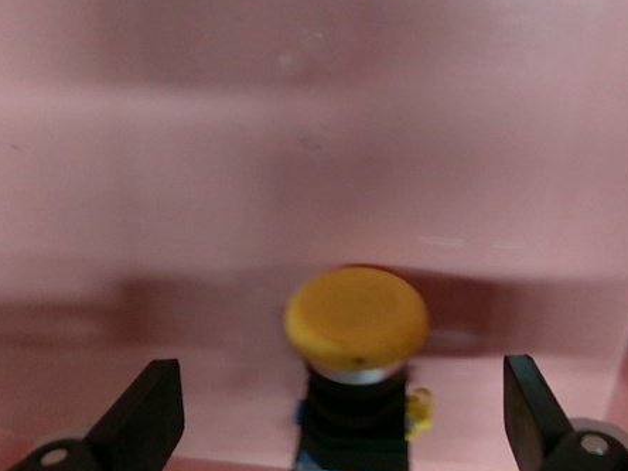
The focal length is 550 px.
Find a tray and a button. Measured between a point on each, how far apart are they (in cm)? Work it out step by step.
Tray: at (350, 82), depth ≈ 14.9 cm
Button: at (354, 323), depth ≈ 15.3 cm
Offset in the image plane ≈ 6.6 cm
Depth offset = 15.3 - 14.9 = 0.4 cm
Straight-line distance = √(offset in the image plane² + depth offset²) = √(6.6² + 0.4²) = 6.6 cm
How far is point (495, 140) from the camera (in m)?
0.153
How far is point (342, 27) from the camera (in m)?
0.144
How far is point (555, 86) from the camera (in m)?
0.147
